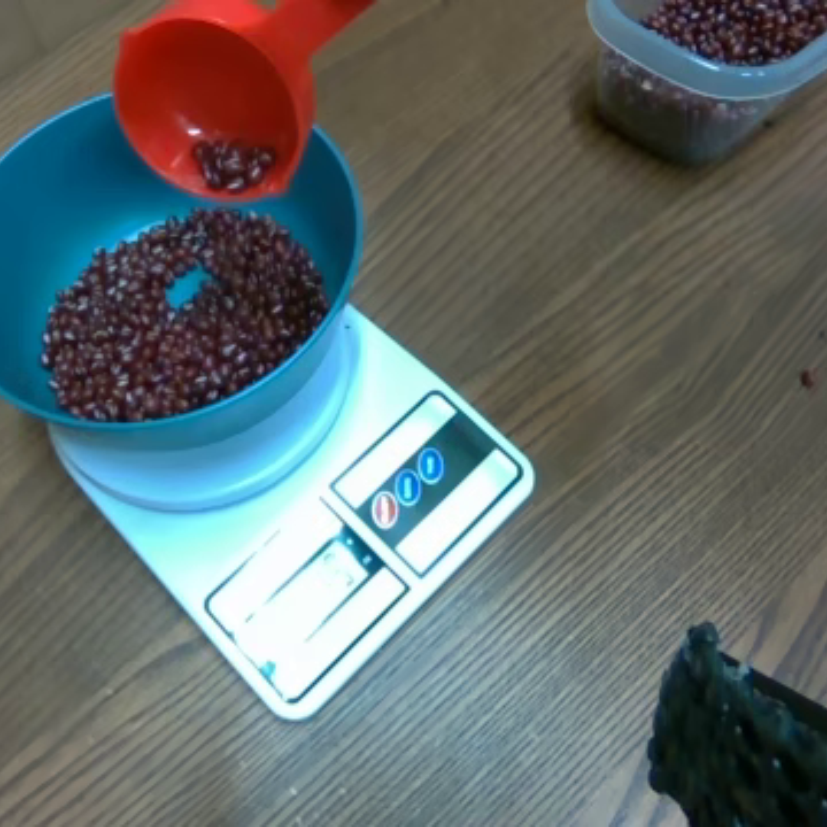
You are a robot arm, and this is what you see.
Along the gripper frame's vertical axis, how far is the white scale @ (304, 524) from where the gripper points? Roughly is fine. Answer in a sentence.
You'd move 11 centimeters down.
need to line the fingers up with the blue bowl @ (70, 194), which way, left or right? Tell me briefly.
Easy: left.
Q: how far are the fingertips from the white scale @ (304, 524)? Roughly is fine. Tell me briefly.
Around 23 centimeters to the white scale @ (304, 524).
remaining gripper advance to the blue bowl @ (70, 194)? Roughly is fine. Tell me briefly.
Still 28 centimeters.
